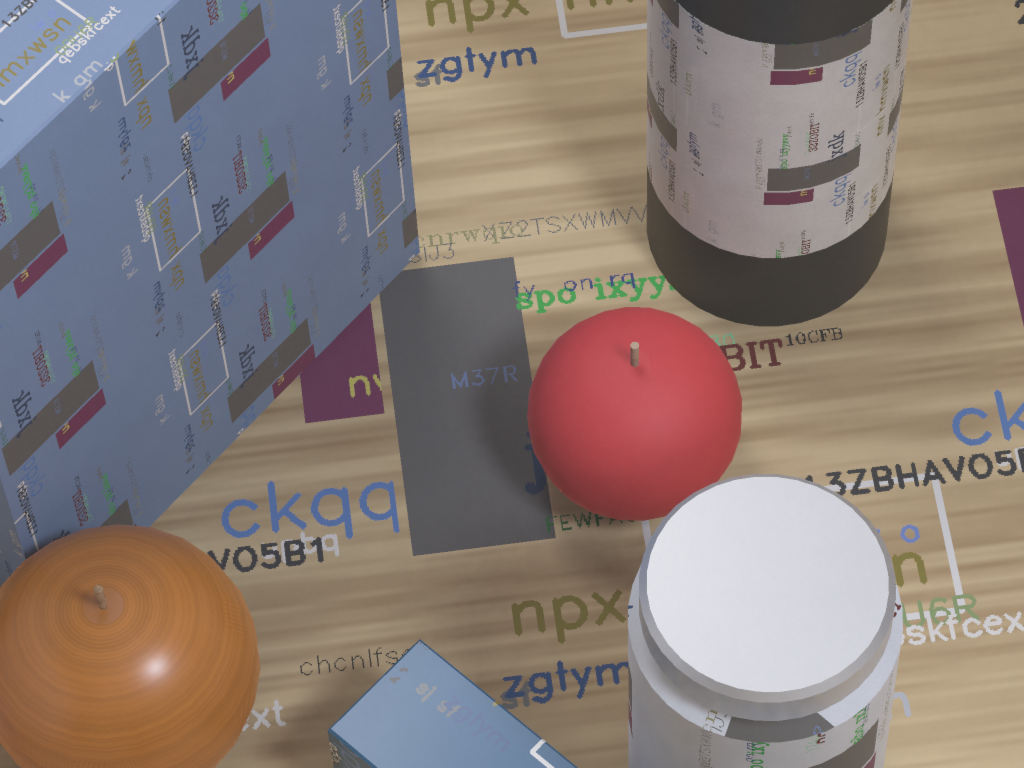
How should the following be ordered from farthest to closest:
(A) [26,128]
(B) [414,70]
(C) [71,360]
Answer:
(B) [414,70]
(C) [71,360]
(A) [26,128]

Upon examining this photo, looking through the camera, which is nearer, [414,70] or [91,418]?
[91,418]

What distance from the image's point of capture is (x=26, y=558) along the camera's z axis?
1.055 meters

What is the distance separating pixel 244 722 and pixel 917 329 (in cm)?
25.1

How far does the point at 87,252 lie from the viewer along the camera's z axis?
3.212ft

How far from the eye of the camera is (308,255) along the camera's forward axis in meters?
1.092

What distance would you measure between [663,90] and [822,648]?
0.203 meters

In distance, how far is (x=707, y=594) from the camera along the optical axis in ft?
3.101

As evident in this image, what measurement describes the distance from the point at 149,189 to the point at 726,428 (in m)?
0.194

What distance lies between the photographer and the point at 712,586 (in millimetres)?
946

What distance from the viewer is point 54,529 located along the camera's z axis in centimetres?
105.9

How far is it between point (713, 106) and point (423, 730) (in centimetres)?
19.5

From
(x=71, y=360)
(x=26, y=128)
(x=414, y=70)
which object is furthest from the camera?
(x=414, y=70)

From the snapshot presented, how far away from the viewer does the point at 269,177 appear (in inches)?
41.00

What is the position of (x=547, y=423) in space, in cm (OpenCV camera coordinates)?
(1.0, 1.2, 107.5)

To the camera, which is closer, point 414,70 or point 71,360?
point 71,360

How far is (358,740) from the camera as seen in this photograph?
1.026 m

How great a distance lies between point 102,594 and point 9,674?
0.121 ft

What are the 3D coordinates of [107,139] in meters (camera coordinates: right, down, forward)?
(-0.105, -0.063, 0.953)

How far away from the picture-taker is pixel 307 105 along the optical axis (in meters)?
1.035

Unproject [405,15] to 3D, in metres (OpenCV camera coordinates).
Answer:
(-0.035, -0.121, 1.205)

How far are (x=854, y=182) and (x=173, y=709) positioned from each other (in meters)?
0.255
